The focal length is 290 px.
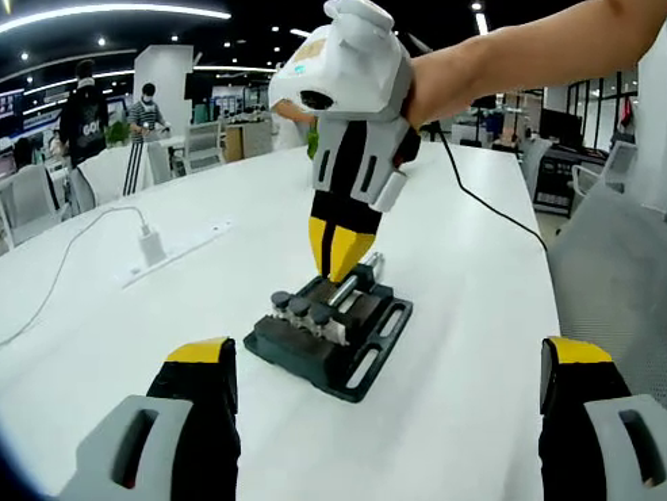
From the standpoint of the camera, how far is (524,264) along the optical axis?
390mm

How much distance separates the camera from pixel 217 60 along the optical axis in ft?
16.814

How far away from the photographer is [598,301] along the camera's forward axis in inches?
9.16

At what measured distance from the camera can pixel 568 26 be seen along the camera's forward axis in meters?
0.110

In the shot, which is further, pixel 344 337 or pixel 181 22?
pixel 181 22

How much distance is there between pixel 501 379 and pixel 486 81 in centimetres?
26.6

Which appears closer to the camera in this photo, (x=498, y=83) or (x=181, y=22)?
(x=498, y=83)

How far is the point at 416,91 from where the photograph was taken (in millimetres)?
174

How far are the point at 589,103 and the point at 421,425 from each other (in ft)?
22.701

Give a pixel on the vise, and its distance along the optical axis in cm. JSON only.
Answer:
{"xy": [348, 344], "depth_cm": 25.4}

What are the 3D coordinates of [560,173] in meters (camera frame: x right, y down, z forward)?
(2.265, -0.734, 2.132)

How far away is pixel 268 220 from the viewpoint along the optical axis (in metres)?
0.595

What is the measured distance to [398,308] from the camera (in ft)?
1.085

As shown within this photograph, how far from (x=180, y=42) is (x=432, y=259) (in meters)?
6.805

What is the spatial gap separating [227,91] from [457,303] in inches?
276.65

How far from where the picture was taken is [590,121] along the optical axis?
354.7 cm

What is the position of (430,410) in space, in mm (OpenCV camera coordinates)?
(75, 138, 205)

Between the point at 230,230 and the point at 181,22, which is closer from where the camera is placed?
the point at 230,230
